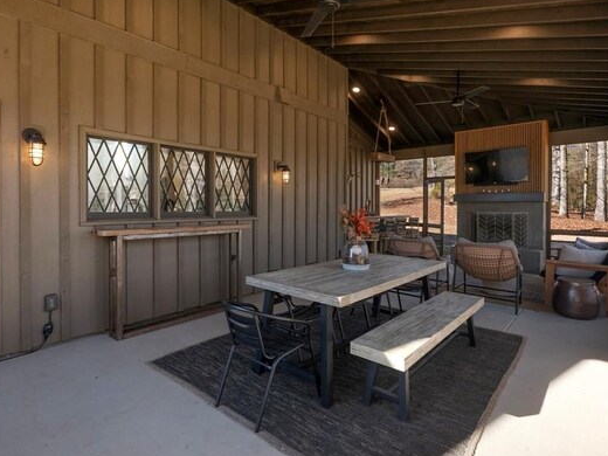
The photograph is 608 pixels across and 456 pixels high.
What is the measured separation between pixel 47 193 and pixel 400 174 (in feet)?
57.7

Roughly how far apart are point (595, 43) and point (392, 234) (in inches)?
219

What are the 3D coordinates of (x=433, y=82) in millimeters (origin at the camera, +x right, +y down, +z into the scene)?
(2710, -3083, 7633)

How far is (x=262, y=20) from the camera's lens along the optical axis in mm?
5592

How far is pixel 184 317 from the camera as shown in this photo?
433cm

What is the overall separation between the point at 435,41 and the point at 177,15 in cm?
360

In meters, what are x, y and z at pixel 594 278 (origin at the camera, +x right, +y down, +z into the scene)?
(3.87, 0.66, 5.09)

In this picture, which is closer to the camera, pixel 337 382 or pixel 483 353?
pixel 337 382

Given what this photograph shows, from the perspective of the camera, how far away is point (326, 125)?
23.1 ft

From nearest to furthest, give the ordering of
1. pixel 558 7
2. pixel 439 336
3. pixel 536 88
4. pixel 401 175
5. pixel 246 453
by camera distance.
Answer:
pixel 246 453, pixel 439 336, pixel 558 7, pixel 536 88, pixel 401 175

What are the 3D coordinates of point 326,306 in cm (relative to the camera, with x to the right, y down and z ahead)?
(15, 54, 254)

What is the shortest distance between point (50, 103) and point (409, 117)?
9282 millimetres

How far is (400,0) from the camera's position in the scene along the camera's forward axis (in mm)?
4520

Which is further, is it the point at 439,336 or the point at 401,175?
the point at 401,175

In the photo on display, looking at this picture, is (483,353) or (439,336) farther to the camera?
(483,353)

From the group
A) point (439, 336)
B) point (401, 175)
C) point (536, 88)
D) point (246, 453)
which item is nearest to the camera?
point (246, 453)

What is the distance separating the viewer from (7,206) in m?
3.14

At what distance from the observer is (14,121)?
314 centimetres

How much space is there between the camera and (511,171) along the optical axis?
26.8ft

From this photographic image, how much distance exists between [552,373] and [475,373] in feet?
2.04

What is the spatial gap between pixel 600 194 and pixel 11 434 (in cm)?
1504

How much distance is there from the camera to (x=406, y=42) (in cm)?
536

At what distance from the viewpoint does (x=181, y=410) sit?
2450 mm
